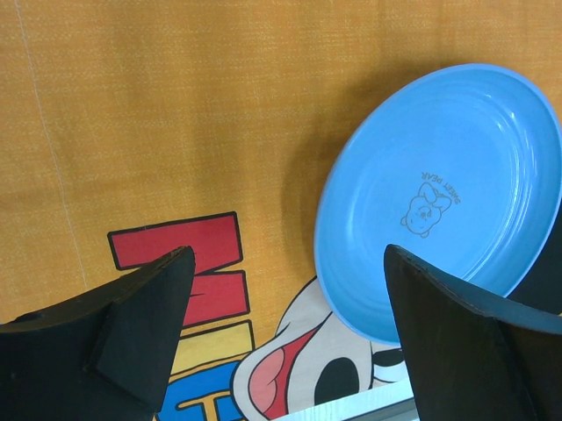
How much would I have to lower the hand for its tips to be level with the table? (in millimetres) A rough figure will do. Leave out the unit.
71

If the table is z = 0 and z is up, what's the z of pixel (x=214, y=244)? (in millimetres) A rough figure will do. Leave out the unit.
0

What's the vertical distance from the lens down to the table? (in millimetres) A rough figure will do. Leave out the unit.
200

